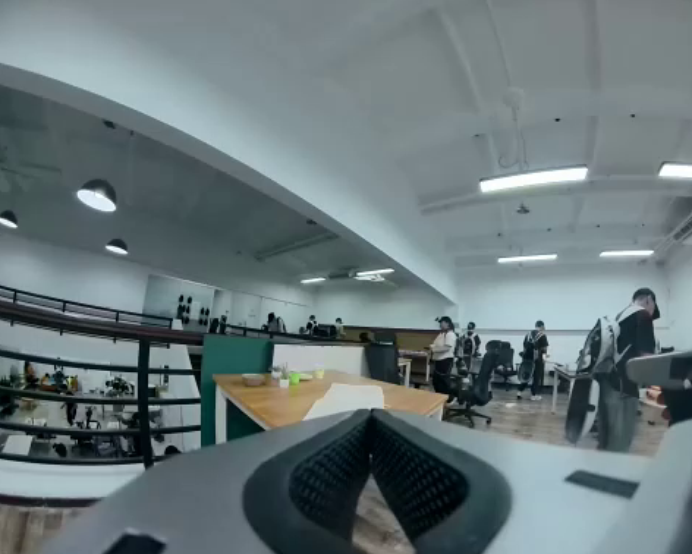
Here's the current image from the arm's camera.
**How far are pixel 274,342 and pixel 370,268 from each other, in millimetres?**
4938

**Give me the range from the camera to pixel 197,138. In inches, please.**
47.4

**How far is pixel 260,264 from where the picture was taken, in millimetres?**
6510

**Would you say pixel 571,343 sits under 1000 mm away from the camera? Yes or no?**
No

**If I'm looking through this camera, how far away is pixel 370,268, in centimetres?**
622.8

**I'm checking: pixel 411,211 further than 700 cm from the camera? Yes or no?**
No

